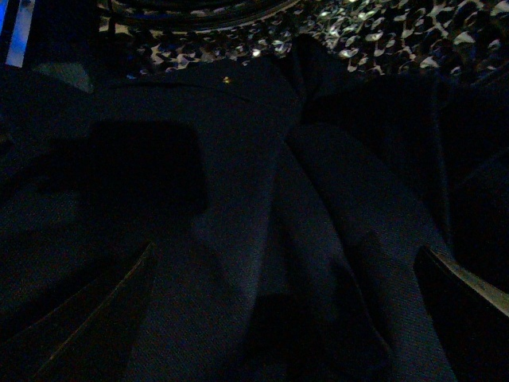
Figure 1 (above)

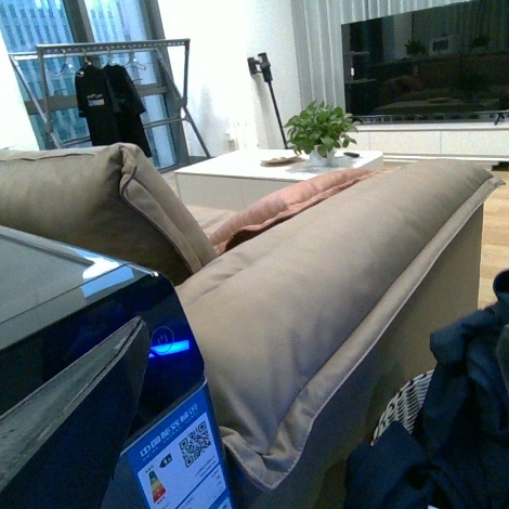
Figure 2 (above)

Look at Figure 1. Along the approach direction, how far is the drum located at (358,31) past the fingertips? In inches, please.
About 13.8 inches.
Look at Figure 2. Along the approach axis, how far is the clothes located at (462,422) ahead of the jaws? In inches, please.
About 8.9 inches.
